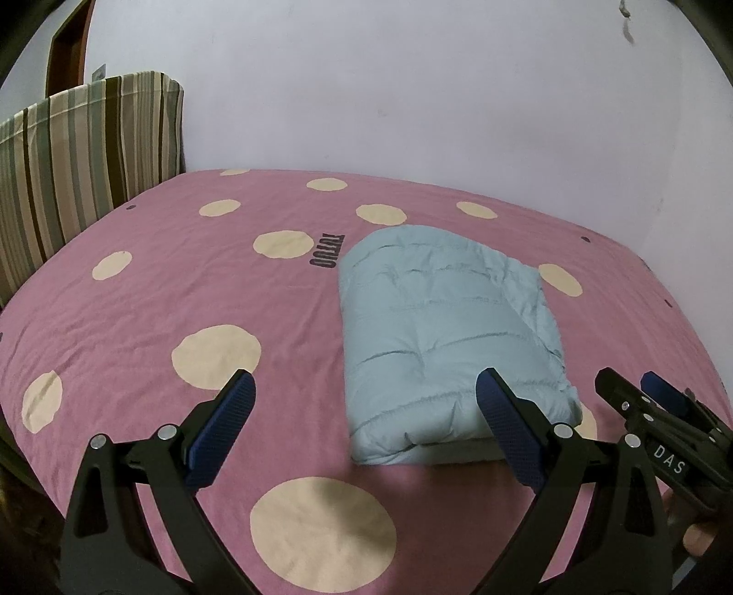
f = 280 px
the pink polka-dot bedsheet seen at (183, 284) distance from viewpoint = 34.4 cm
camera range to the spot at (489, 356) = 18.4 cm
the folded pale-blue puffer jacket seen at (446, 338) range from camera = 19.9 cm
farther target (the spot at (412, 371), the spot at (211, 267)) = the spot at (211, 267)
